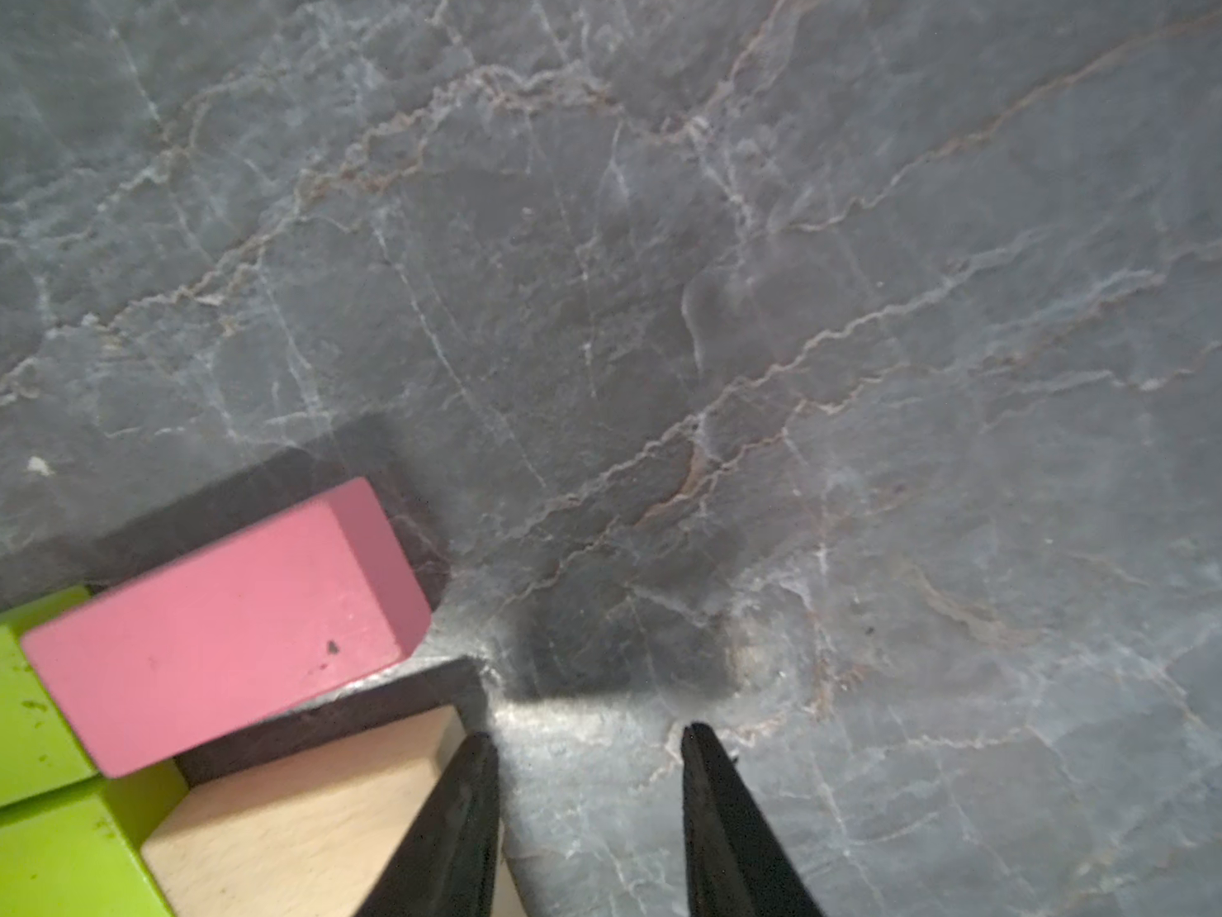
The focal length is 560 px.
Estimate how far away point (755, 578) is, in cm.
10.3
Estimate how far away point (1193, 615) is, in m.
0.102
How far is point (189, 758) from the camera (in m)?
0.115
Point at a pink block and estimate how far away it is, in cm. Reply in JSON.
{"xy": [294, 605], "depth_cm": 9.0}
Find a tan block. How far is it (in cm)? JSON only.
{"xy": [272, 849], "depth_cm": 10.2}
